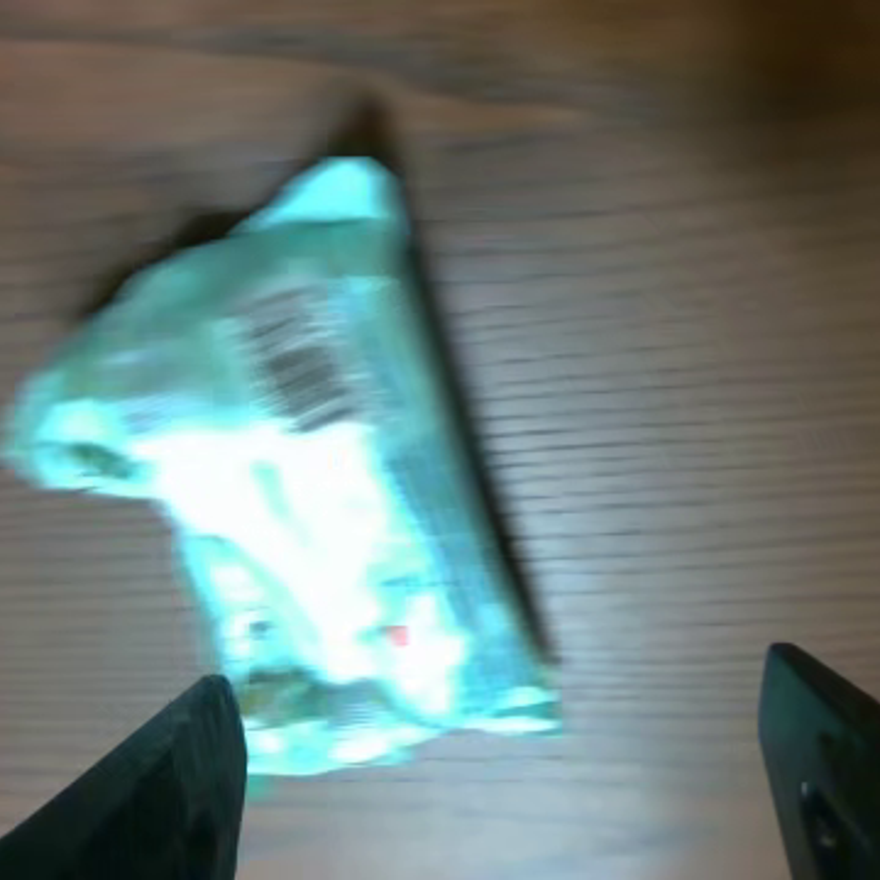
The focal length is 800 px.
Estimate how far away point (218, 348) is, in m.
0.125
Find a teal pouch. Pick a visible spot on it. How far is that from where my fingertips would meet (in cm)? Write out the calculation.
Where the fingertips would meet: pixel (475, 728), depth ≈ 9.5 cm
Teal pouch: pixel (243, 402), depth ≈ 12.6 cm
Forward = object depth - fingertip depth = 12.6 - 9.5 = 3.1 cm
Right of the fingertips ≈ -3.7 cm
Down from the fingertips ≈ -4.0 cm
Total distance = sqrt(forward^2 + right^2 + down^2) = sqrt(3.1^2 + (-3.7)^2 + (-4.0)^2) = 6.3 cm
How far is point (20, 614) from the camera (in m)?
0.186
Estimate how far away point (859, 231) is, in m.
0.139
